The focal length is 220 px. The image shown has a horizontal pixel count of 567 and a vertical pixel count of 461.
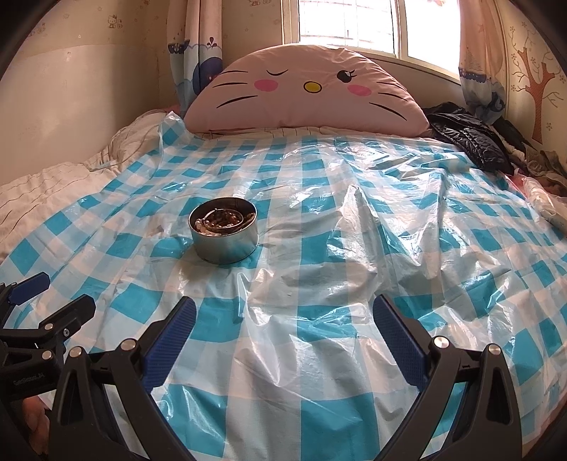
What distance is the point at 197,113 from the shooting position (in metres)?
0.784

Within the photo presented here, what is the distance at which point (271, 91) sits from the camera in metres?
0.754

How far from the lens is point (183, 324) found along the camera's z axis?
89 mm

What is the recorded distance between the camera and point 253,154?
0.667 metres

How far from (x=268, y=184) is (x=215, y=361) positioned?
14.22 inches

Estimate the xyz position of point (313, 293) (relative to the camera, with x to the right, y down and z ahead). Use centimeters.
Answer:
(3.2, 6.1, 23.6)

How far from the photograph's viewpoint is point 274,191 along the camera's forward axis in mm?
418

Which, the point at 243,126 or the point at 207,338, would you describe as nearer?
the point at 207,338

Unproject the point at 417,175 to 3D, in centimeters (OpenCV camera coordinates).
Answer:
(33.7, -16.0, 46.6)

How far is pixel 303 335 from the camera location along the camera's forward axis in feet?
0.596

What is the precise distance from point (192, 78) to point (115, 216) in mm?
798

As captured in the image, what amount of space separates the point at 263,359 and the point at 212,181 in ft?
1.446

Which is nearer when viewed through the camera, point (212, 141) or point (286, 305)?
point (286, 305)

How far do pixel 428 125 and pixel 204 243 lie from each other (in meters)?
1.006

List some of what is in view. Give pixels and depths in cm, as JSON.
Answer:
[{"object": "jewelry", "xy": [222, 220], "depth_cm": 30.7}]

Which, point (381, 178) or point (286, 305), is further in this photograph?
point (381, 178)

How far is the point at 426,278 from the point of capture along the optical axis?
21.5cm

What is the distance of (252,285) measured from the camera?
0.803 ft
